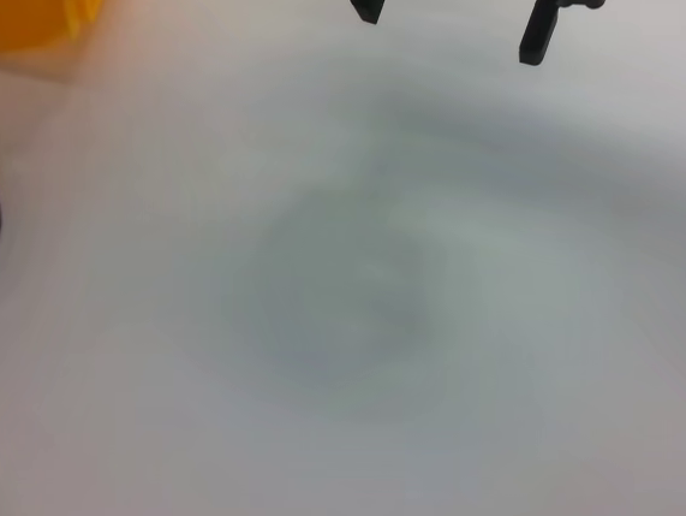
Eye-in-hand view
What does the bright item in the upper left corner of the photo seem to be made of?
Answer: It seems to be made of orange plastic, though it is too blurry to be certain.
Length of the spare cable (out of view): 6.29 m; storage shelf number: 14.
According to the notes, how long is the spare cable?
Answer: 6.29 m
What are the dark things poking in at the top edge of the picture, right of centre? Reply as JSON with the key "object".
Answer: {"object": "gripper fingers"}
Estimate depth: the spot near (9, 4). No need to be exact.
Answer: The camera is 32 centimeters from the spot near (9, 4).
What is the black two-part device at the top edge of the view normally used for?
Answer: Gripping and picking up objects
